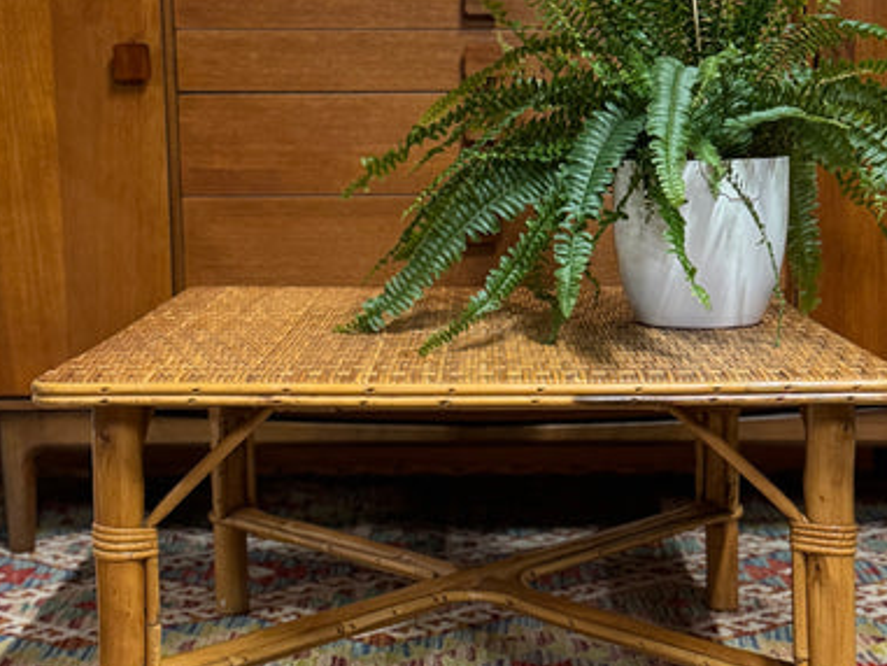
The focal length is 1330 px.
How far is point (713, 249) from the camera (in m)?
1.371
